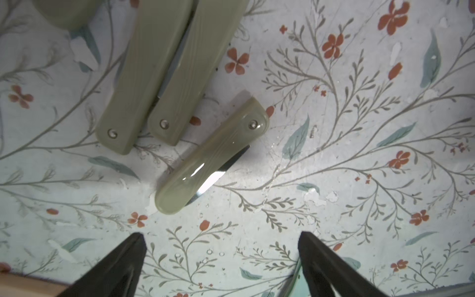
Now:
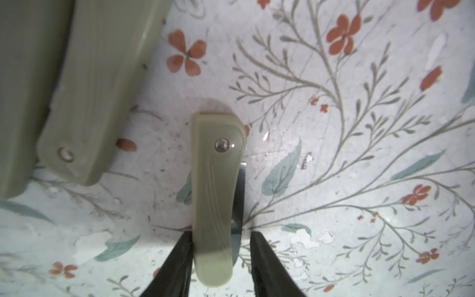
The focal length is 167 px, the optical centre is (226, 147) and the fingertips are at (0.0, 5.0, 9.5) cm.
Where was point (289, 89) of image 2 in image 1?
[299, 81]
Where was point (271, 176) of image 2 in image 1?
[288, 144]
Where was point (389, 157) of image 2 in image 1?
[373, 128]
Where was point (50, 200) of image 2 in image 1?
[140, 160]
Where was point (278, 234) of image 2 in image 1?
[294, 192]
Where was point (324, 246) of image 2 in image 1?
[330, 204]
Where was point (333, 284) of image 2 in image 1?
[341, 243]
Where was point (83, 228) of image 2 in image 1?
[157, 184]
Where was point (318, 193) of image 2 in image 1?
[323, 157]
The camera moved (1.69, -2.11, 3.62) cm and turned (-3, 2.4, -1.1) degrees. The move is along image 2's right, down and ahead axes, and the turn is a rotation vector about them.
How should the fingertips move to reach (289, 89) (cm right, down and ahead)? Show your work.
In image 1: (299, 81)
Lens distortion: small, but non-square pixels can throw off triangulation
Estimated depth ≈ 6.6 cm
Right of the camera = (x - centre x) × depth / focal length = (289 - 226) × 6.6 / 167 = 2.5 cm
Down from the camera = (y - centre y) × depth / focal length = (89 - 147) × 6.6 / 167 = -2.3 cm
From the fingertips = (right, down, depth) - fingertips = (2.5, -2.3, 6.6) - (0.0, 5.0, 9.5) = (2.5, -7.3, -2.9) cm
Would closing now pinch that exact spot? no
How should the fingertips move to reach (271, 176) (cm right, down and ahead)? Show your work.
In image 1: (288, 144)
Lens distortion: small
Corrected for the turn = (288, 144) rotated by (3, -2.4, 1.1) degrees = (280, 136)
Disparity in y = 136 - 176 = -40 px
Pixels from centre = 136 - 147 = -11 px
Depth = (focal length × move down - pixels from centre × move ahead) / disparity = (167 × (-2.11) - (-11) × 3.62) / (-40) = (-352.37 - (-39.82)) / (-40) = -312.55 / (-40) = 7.8 cm
Right of the camera = (x - centre x) × depth / focal length = (271 - 226) × 7.8 / 167 = 2.1 cm
Down from the camera = (y - centre y) × depth / focal length = (176 - 147) × 7.8 / 167 = 1.4 cm
From the fingertips = (right, down, depth) - fingertips = (2.1, 1.4, 7.8) - (0.0, 5.0, 9.5) = (2.1, -3.6, -1.7) cm
Would closing now pinch that exact spot? no
